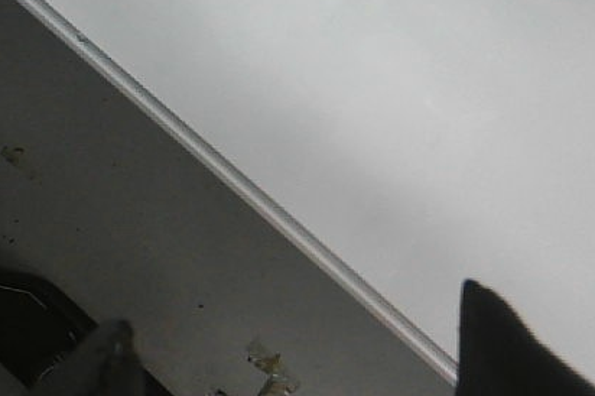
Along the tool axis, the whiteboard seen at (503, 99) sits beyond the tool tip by 23.2 centimetres.
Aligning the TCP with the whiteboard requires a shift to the right.
